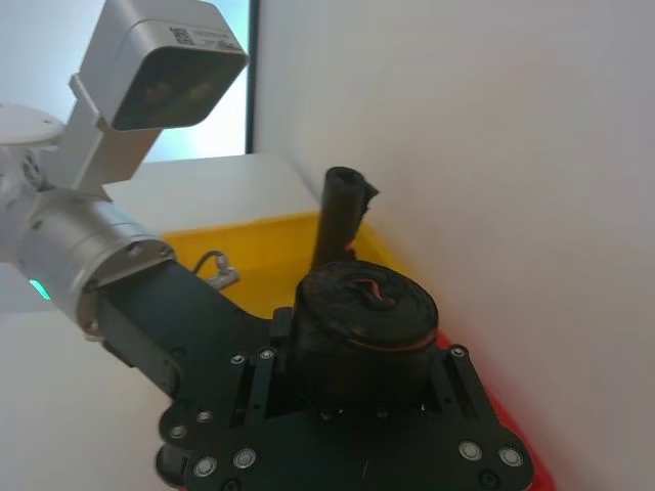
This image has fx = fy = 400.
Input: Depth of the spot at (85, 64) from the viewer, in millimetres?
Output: Approx. 126 millimetres.
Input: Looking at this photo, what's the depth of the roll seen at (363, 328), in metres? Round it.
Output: Approx. 0.11 metres.
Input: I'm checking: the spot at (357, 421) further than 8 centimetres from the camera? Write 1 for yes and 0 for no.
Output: 1
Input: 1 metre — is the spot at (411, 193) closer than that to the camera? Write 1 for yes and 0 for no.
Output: 1
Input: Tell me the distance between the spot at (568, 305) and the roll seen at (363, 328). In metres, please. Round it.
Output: Approx. 0.25 metres.
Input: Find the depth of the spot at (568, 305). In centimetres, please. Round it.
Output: Approx. 30 centimetres.
